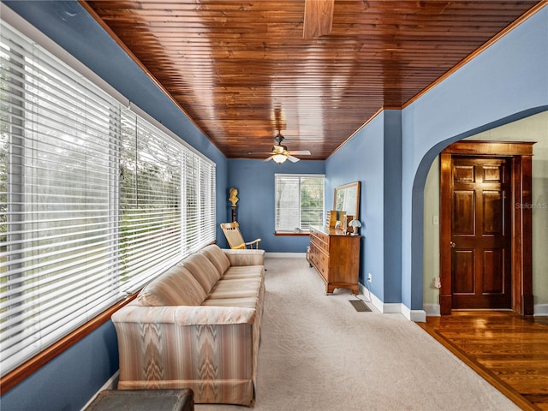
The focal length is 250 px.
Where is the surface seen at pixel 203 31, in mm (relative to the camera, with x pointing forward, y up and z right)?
(1811, 1255, -509)

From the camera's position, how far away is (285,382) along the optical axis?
1.98 m

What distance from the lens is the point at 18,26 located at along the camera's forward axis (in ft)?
3.70

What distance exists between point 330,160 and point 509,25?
14.2 feet

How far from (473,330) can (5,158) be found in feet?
13.8

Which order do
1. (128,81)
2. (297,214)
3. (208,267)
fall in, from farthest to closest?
(297,214) → (208,267) → (128,81)

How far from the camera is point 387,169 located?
10.6ft

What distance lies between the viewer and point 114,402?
1292 mm

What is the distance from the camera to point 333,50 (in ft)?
6.60

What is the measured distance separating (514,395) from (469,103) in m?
2.28

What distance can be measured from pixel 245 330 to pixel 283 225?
4.98 metres

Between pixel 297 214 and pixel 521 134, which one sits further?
pixel 297 214

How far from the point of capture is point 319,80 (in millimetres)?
2523

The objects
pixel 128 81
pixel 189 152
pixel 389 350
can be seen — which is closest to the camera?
pixel 128 81

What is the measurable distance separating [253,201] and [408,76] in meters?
4.65

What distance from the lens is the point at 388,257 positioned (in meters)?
3.23

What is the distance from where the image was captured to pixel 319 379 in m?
2.01

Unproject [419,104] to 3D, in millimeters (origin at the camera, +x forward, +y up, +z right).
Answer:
(2850, 1150, 1655)

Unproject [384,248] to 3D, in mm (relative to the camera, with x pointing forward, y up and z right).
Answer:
(3238, -557, 1418)

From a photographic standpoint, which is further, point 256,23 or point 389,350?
point 389,350

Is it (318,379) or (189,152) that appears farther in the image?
(189,152)

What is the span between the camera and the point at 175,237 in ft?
10.1

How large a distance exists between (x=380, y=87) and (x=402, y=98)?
1.58ft
